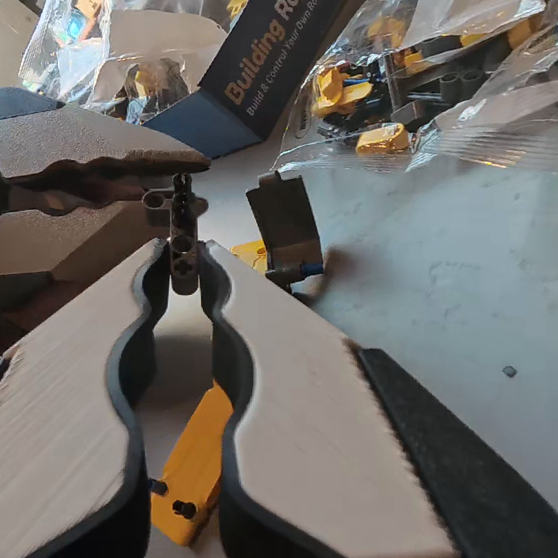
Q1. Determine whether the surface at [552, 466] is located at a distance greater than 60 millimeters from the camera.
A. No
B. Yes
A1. B

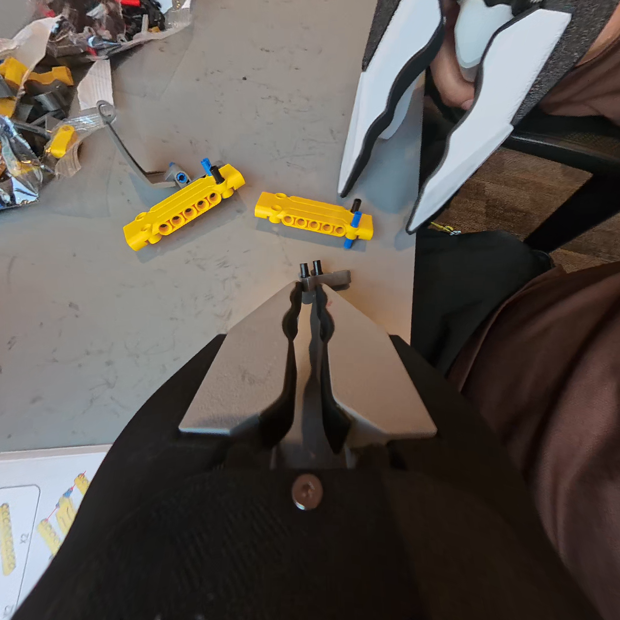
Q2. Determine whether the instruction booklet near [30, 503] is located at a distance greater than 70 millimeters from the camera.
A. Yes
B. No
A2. A

